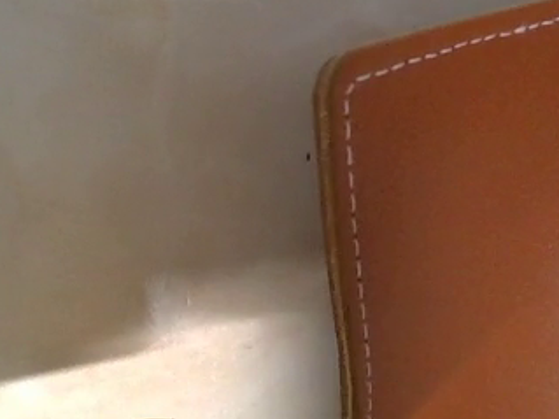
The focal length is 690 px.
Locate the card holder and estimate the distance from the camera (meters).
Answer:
[465, 235], 0.108 meters

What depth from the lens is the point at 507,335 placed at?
117mm

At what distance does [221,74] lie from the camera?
0.095m

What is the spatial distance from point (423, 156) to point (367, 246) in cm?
1.5

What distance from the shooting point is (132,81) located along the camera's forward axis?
0.300ft

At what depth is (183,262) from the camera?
10.4cm

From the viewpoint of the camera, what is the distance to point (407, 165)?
0.330 ft

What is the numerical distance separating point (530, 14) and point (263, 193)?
46mm

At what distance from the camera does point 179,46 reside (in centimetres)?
9.1

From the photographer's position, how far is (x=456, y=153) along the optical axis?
4.03 inches

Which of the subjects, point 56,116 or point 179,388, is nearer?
point 56,116

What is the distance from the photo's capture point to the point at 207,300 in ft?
0.354

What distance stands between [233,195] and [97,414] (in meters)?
0.043

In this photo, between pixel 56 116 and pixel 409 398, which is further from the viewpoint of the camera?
pixel 409 398

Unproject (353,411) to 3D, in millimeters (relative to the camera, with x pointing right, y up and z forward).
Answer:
(12, -33, 115)

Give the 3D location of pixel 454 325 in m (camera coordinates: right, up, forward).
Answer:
(0.028, -0.019, 0.113)

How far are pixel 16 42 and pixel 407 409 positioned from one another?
82 millimetres
